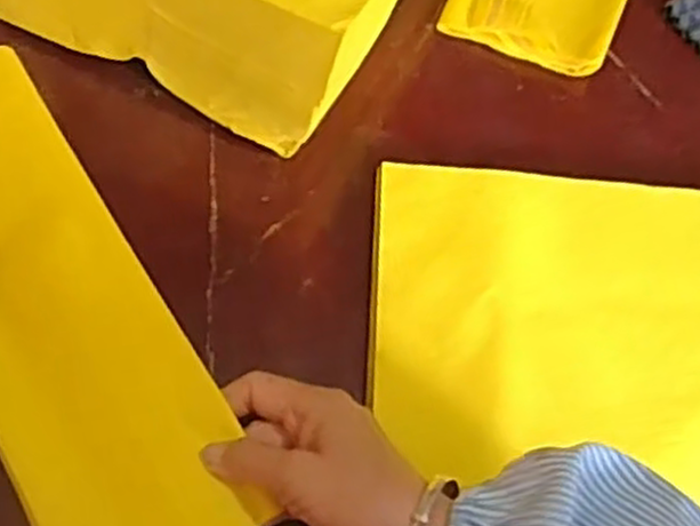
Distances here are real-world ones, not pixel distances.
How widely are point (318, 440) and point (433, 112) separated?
29.3 centimetres

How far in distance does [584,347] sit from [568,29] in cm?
23.1

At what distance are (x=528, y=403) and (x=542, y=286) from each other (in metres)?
0.07

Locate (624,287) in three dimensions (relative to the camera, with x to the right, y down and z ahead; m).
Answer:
(0.162, 0.014, 0.552)

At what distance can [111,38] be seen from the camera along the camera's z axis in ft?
1.84

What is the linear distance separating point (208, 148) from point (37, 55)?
143mm

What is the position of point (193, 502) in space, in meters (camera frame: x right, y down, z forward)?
(-0.081, 0.123, 0.437)

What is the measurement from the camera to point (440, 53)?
0.63 metres

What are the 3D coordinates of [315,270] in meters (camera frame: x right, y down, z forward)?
(-0.023, 0.005, 0.540)

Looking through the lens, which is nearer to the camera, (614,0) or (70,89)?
(70,89)

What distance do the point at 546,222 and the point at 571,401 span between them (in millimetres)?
110

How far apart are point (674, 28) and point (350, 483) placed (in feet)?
1.43

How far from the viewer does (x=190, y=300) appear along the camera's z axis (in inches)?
20.35

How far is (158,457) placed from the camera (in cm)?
44.3

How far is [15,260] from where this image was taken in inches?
19.14

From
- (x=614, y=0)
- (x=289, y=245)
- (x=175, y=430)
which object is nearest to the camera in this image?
(x=175, y=430)

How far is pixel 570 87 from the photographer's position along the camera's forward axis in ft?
2.08

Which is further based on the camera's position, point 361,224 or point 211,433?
point 361,224

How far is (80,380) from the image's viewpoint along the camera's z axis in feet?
1.50

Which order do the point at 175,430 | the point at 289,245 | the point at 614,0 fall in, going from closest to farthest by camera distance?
the point at 175,430 → the point at 289,245 → the point at 614,0

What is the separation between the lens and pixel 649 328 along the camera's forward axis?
1.783 ft

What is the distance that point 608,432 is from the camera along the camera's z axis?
0.52 metres

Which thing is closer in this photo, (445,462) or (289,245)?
(445,462)
